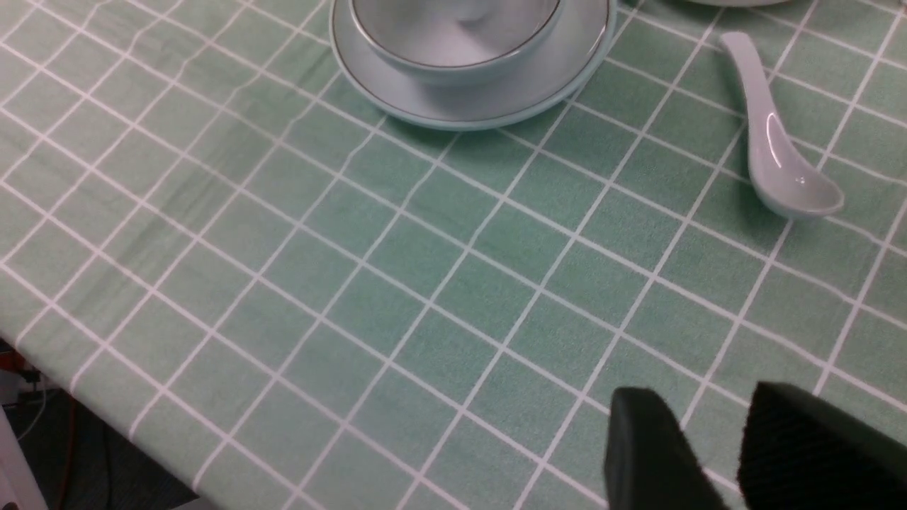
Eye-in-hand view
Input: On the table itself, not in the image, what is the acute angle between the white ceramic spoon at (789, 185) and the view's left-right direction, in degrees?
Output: 78 deg
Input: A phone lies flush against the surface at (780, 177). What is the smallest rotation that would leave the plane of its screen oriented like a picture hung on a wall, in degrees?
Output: 87 deg
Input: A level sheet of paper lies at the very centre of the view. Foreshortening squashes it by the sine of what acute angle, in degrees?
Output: 66 deg
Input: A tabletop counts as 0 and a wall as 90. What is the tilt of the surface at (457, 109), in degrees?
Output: 5 deg
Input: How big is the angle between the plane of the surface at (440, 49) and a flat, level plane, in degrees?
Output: 15 deg
